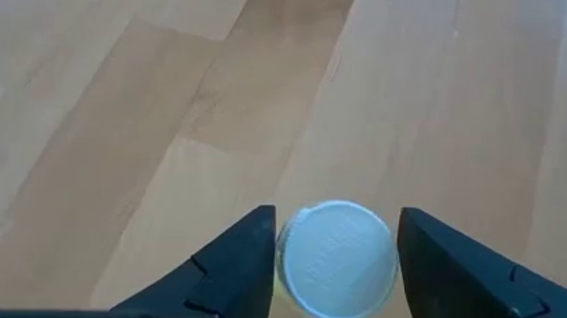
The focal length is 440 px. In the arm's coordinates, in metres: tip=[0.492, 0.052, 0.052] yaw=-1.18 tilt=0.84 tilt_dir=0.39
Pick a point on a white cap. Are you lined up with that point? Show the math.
White cap: pixel (336, 246)
Going straight down, the gripper lands at: (340, 230)
Gap right in the picture ~ -0.001 m
Gap up in the picture ~ -0.006 m
Picture right, in the arm's axes = (cos(yaw), sin(yaw)) = (cos(-1.18), sin(-1.18)) = (0.381, -0.925)
Picture up, in the arm's axes = (-sin(yaw), cos(yaw)) = (0.925, 0.381)
Move = gap right * picture right + gap up * picture up = -0.001 * (0.381, -0.925) + (-0.006) * (0.925, 0.381) = (-0.006, -0.001) m
Target = tip + move = (0.492, 0.052) + (-0.006, -0.001) = (0.486, 0.051) m
Distance to move = sqrt((-0.006)**2 + (-0.001)**2) = 0.006 m
Lined up (within 0.02 m)? 0.006 < 0.02, so yes
